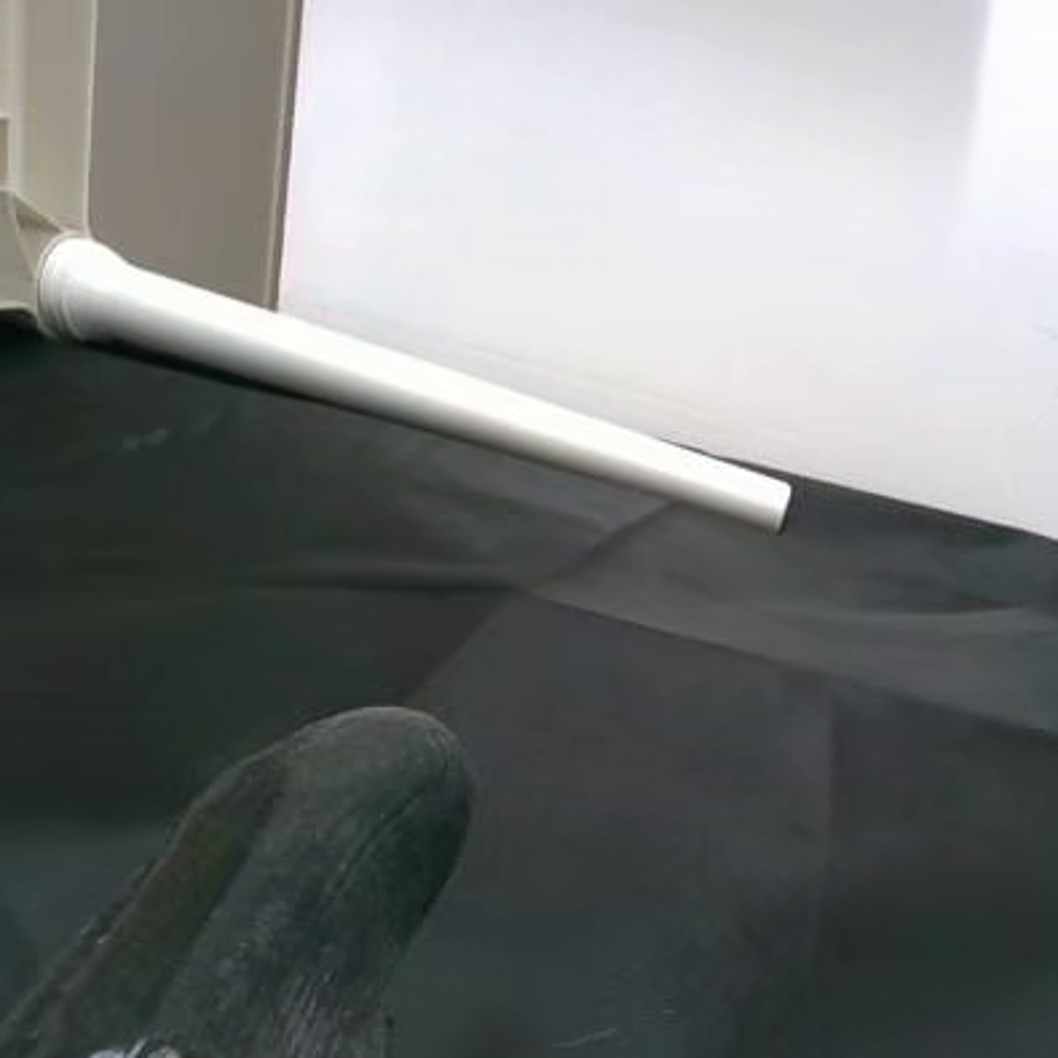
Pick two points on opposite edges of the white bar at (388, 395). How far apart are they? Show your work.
Actual span ≈ 35.8 cm
Opposite edges: (41, 274), (772, 530)
Span in pixels = √((772 − 41)² + (530 − 274)²) = 775 px
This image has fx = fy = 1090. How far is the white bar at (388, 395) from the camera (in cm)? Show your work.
Depth = focal length × actual span ÷ span in pixels = 1090 × 35.8 ÷ 775 = 50.4 cm
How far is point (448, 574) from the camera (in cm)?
34.4
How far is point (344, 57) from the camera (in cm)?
55.9
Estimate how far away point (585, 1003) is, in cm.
17.7
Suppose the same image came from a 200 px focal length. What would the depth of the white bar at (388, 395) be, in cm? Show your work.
Depth = focal length × actual span ÷ span in pixels = 200 × 35.8 ÷ 775 = 9.2 cm
